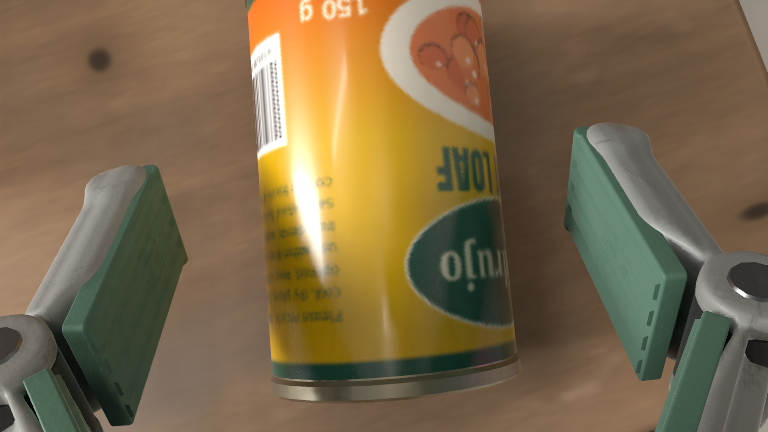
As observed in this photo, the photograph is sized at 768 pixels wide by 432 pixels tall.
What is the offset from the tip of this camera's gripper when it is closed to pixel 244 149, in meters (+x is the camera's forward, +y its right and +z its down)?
(0.042, -0.034, -0.016)

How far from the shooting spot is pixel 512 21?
0.181 metres

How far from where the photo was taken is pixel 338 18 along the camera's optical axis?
0.419 feet

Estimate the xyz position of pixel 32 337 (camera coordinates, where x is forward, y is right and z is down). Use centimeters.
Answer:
(9.7, -5.0, 1.7)

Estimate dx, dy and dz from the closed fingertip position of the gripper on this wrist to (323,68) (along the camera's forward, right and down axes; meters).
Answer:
(-0.008, -0.009, -0.027)

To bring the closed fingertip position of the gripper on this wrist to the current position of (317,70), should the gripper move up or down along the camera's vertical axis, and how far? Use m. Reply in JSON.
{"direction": "up", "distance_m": 0.026}

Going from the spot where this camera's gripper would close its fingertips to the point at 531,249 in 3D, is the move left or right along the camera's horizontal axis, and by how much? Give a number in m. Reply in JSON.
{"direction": "right", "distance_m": 0.040}

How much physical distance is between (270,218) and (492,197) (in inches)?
1.76

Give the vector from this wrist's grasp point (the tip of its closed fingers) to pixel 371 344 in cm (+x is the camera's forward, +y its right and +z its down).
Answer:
(-1.5, 0.0, 2.4)

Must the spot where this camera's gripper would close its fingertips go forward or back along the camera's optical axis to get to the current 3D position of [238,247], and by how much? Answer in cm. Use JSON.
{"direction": "forward", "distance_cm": 4.0}

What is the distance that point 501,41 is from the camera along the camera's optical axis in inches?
7.09

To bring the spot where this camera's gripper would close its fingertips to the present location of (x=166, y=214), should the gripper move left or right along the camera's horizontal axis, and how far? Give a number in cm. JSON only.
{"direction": "left", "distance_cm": 4.1}

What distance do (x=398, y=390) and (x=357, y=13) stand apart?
0.069m

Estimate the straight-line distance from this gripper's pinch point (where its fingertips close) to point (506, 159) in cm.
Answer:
5.5

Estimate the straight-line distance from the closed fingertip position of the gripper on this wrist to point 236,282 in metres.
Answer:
0.055

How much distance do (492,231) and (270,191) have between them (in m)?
0.045

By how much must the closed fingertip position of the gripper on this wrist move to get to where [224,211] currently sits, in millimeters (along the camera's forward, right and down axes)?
(41, -39, 0)

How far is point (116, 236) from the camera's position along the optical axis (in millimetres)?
116

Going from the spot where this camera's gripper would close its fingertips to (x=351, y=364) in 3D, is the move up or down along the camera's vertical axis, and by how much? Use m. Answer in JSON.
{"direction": "down", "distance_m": 0.028}

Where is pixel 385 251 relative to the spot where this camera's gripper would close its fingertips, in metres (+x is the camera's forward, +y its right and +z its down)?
(-0.013, 0.003, 0.007)
